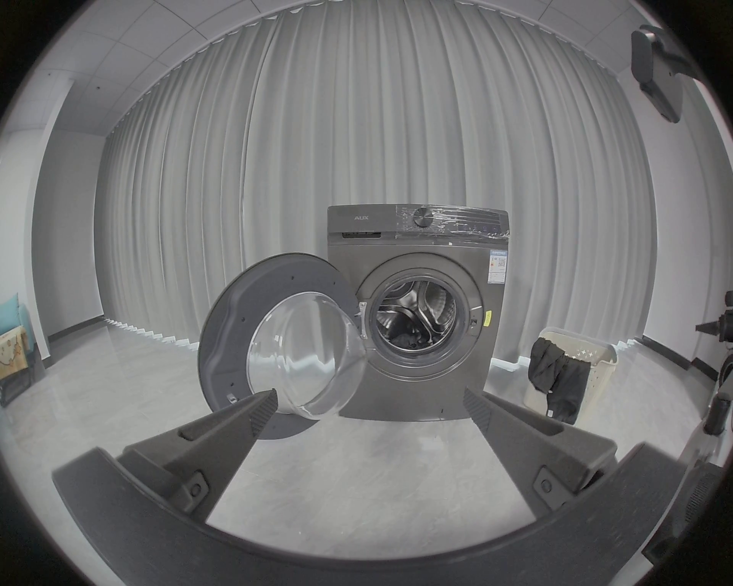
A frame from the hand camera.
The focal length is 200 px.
The distance from the camera to point (460, 445) is 0.60 m.
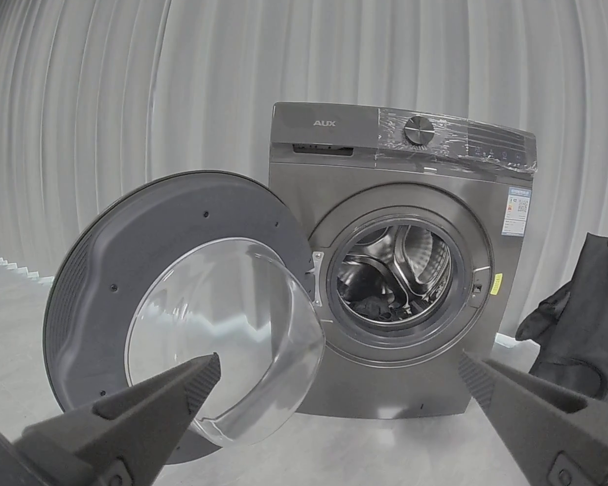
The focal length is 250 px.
The distance from the camera to point (124, 100) is 0.91 m.
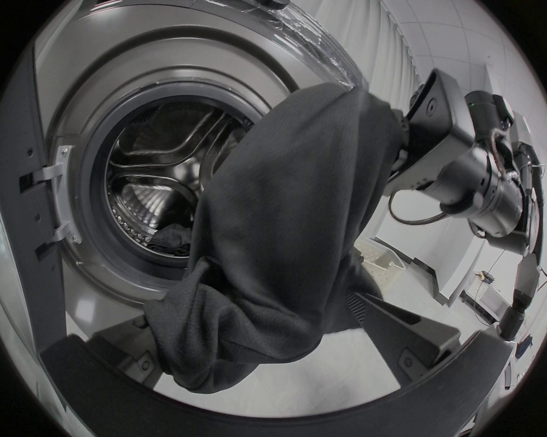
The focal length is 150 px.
The distance from the camera to point (185, 173) is 0.39 m.
